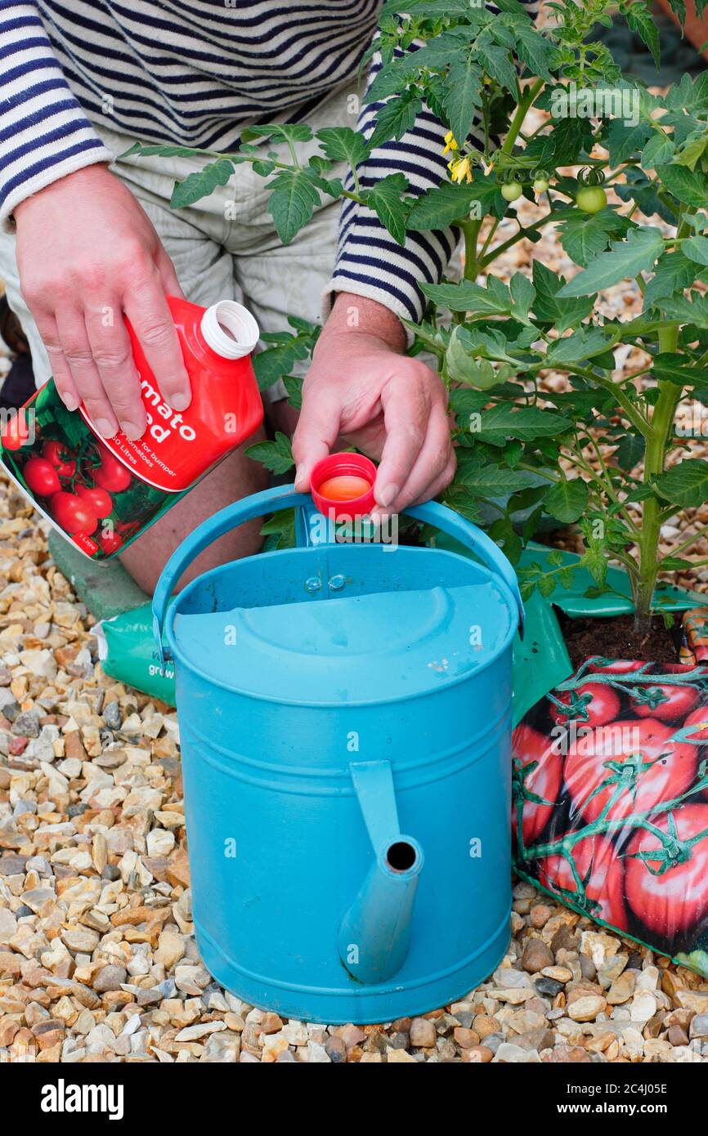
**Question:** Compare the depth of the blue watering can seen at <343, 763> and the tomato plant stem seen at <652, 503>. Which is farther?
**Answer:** the tomato plant stem

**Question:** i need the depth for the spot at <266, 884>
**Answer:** 1.2 metres

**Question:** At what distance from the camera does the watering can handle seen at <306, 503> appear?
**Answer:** 1.3 metres

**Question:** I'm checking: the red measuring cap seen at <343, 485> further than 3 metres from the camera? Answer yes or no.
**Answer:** no

